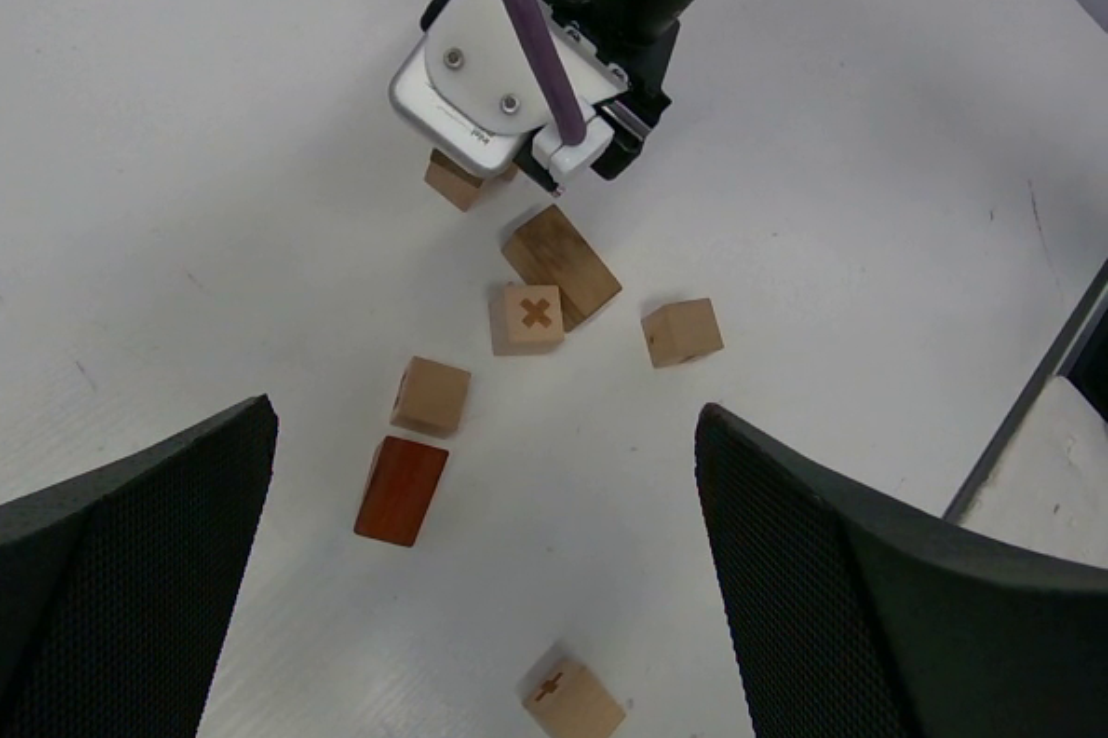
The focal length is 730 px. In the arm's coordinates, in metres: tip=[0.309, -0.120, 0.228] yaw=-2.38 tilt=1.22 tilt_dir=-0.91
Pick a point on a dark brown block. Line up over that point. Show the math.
Dark brown block: pixel (406, 470)
Going straight down, the gripper lands at: (382, 500)
Offset right in the picture: about 0.010 m
Offset up in the picture: about 0.013 m
Picture right, in the arm's axes = (cos(yaw), sin(yaw)) = (cos(-2.38), sin(-2.38)) = (-0.724, -0.690)
Picture up, in the arm's axes = (-sin(yaw), cos(yaw)) = (0.690, -0.724)
Move = offset right * picture right + offset up * picture up = 0.010 * (-0.724, -0.690) + 0.013 * (0.690, -0.724) = (0.002, -0.016) m
Target = tip + move = (0.309, -0.120) + (0.002, -0.016) = (0.311, -0.136) m
Length of the move = sqrt(0.002^2 + (-0.016)^2) = 0.016 m
Lined up already (within 0.02 m)? 0.016 < 0.02, so yes
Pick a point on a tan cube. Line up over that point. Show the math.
Tan cube: pixel (680, 330)
Going straight down, the gripper lands at: (382, 500)
Offset right in the picture: about 0.152 m
Offset up in the picture: about 0.094 m
Picture right, in the arm's axes = (cos(yaw), sin(yaw)) = (cos(-2.38), sin(-2.38)) = (-0.724, -0.690)
Picture up, in the arm's axes = (-sin(yaw), cos(yaw)) = (0.690, -0.724)
Move = offset right * picture right + offset up * picture up = 0.152 * (-0.724, -0.690) + 0.094 * (0.690, -0.724) = (-0.045, -0.173) m
Target = tip + move = (0.309, -0.120) + (-0.045, -0.173) = (0.264, -0.293) m
Length of the move = sqrt((-0.045)^2 + (-0.173)^2) = 0.179 m
Lined up already (within 0.02 m)? 0.179 >= 0.02, so no
